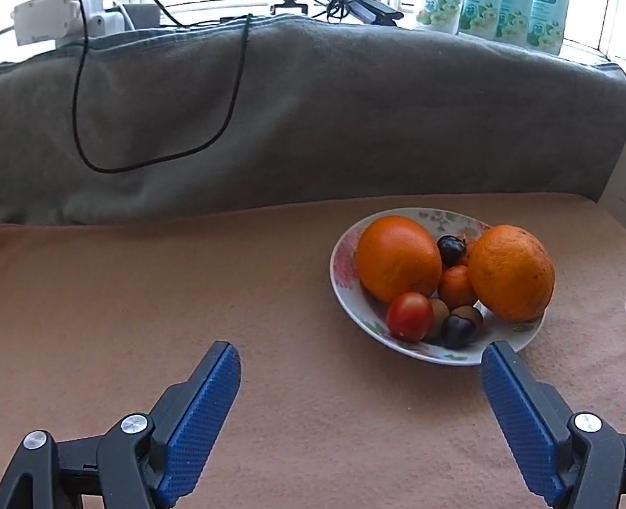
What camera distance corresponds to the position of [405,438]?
209 millimetres

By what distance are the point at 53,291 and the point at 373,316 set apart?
29.5cm

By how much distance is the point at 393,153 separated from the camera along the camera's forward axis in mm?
361

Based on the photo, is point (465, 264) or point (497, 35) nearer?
point (465, 264)

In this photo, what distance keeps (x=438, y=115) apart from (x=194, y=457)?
35.3 cm

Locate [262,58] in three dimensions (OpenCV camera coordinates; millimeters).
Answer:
(-47, -167, 294)

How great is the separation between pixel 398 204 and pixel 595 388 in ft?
0.88

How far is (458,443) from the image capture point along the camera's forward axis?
202mm

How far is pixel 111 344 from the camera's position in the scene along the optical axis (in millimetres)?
263

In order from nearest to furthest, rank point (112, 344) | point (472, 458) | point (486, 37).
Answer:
1. point (472, 458)
2. point (112, 344)
3. point (486, 37)

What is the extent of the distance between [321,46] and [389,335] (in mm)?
240

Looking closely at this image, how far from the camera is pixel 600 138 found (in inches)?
14.45

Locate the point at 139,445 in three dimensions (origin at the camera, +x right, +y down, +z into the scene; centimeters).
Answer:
(-4.0, 4.2, 7.1)

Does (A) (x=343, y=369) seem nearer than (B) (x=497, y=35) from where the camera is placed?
Yes

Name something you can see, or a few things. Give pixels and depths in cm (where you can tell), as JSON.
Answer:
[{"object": "flowered plate", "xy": [350, 295], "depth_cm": 27.6}, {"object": "peach cloth", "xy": [122, 329], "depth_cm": 27.5}, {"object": "black cable", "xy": [75, 106]}, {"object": "grey towel-covered backrest", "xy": [307, 112], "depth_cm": 31.3}, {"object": "small mandarin", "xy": [456, 286], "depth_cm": 26.9}, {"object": "small red tomato", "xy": [409, 316], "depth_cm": 23.7}]

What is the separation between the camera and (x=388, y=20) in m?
0.32

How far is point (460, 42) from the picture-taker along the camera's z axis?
30.3 centimetres

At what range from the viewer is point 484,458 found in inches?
7.49
